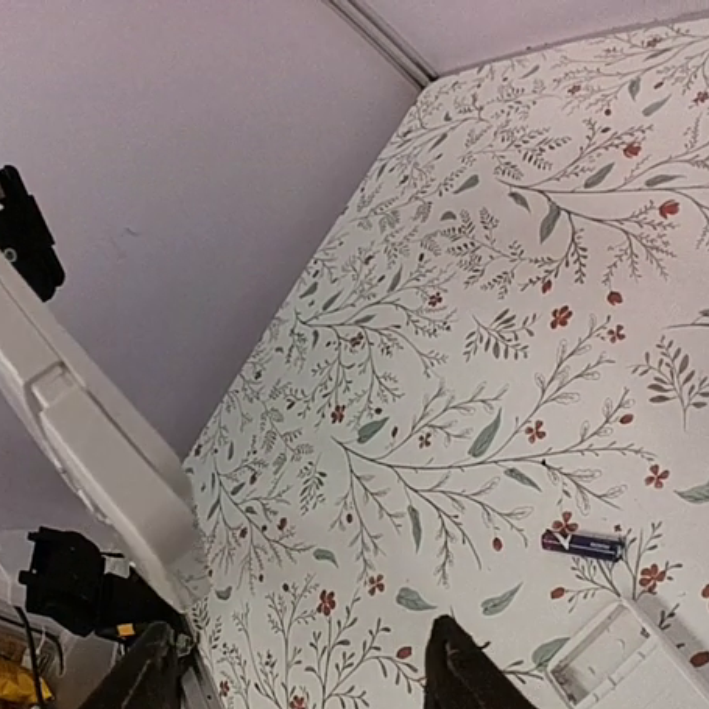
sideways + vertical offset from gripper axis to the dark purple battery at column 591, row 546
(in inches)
Move the gripper 5.6 inches right and 3.2 inches down.
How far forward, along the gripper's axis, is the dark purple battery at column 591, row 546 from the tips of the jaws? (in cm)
It's 9.9 centimetres.
